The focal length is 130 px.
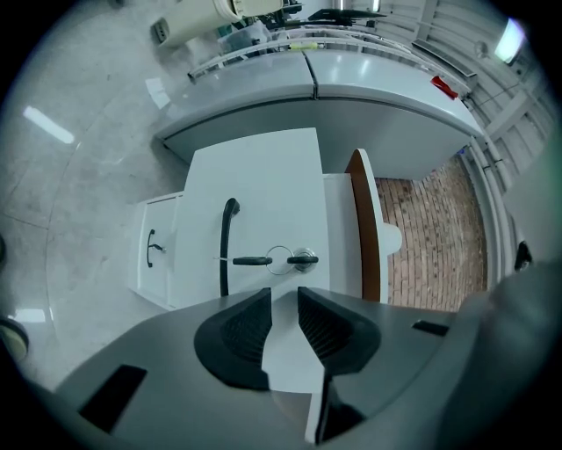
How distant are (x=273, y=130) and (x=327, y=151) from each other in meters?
0.257

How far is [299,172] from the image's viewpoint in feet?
0.416

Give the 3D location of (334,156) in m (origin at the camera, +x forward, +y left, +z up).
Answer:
(0.565, -0.242, 0.313)

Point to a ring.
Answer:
(269, 259)

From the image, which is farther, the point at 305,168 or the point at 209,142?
the point at 209,142

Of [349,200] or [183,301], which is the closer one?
[183,301]

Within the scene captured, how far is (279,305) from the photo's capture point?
0.116 metres

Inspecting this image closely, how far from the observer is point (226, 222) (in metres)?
0.110

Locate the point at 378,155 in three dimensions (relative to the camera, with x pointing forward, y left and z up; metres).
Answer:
(0.513, -0.460, 0.322)

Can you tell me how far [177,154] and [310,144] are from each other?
27.79 inches

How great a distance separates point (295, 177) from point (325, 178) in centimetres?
15.1

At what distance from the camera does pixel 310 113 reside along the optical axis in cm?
36.3

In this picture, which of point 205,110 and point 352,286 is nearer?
point 352,286

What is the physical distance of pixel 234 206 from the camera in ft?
0.386

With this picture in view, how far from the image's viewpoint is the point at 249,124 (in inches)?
16.01

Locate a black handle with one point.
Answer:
(226, 246)

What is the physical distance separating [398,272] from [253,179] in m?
0.935

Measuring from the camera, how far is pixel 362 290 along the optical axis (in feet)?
0.648

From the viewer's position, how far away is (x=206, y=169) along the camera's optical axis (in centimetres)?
14.7
